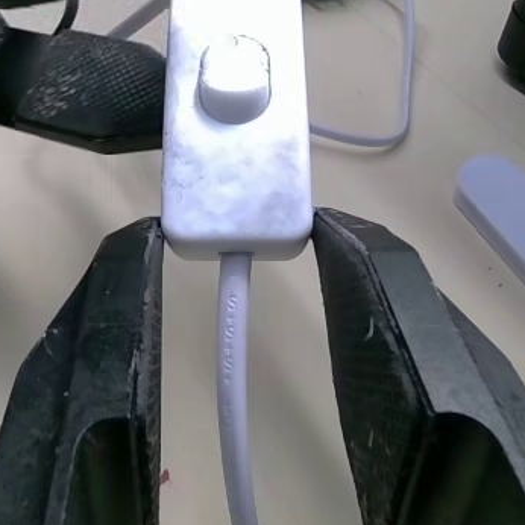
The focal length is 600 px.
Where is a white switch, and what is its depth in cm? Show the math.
Position in the image: (234, 126)
Endpoints: (164, 110), (307, 110)
Size in the image = 307 - 164 = 143 px
Real size ≈ 2.5 cm
Depth = focal length * real size / size in the image = 600 * 2.5 / 143 = 10.5 cm
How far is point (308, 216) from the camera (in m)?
0.10
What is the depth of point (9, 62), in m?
0.16
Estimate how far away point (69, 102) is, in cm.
15.3
